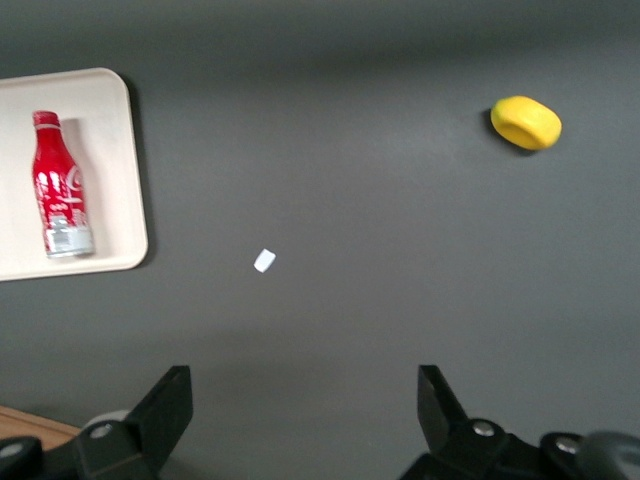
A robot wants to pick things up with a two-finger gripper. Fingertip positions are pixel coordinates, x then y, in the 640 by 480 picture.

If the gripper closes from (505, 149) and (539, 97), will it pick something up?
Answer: Yes

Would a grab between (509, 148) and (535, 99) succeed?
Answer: Yes

